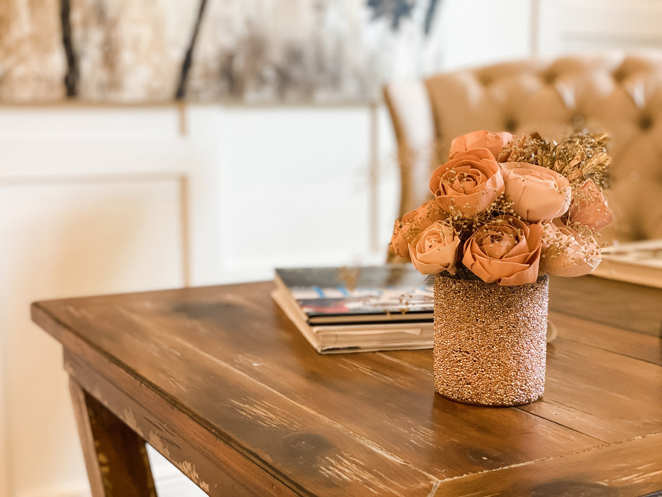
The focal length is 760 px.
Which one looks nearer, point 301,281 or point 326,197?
point 301,281

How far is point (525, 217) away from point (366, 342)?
31cm

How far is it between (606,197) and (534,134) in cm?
11

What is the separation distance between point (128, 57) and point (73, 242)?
484 mm

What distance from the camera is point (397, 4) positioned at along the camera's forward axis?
2.18 m

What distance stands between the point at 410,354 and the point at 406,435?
0.26 metres

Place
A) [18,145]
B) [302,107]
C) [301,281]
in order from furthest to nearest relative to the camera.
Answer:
[302,107] → [18,145] → [301,281]

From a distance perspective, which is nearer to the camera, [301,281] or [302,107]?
[301,281]

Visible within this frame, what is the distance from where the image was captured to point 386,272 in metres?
1.29

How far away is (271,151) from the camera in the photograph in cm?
215

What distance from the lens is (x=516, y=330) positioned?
0.71m

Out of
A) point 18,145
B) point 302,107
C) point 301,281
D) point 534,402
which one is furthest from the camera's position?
point 302,107

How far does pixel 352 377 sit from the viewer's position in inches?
31.5

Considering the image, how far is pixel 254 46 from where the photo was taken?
79.4 inches

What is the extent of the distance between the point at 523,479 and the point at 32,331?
1610mm

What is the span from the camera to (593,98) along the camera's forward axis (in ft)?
6.27

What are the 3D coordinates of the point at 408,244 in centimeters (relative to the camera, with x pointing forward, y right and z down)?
(71, 7, 0)

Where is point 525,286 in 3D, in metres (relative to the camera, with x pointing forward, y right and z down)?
(0.70, 0.18, 0.03)

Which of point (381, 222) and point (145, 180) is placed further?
point (381, 222)

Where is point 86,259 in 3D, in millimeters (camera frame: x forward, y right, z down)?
(1945, -627, 29)

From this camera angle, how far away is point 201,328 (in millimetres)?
1016

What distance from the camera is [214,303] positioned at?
1.17 meters

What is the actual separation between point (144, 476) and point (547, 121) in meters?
1.32
